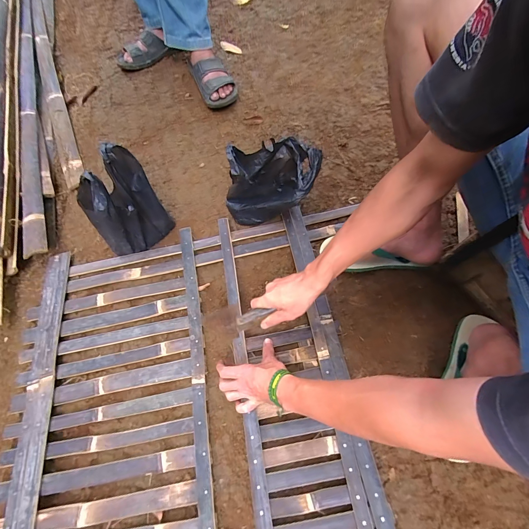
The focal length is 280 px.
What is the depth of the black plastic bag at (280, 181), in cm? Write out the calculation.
Edge pixels: (226, 156), (323, 156)
Actual size ≈ 23.1 cm
Apparent size = 323 − 226 = 97 px
Distance = focal length × actual size / apparent size = 280 × 23.1 / 97 = 66.7 cm
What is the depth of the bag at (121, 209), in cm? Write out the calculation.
Edge pixels: (100, 144), (162, 239)
Actual size ≈ 25.1 cm
Apparent size = √((162 − 100)² + (239 − 144)²) = 113 px
Distance = focal length × actual size / apparent size = 280 × 25.1 / 113 = 62.2 cm
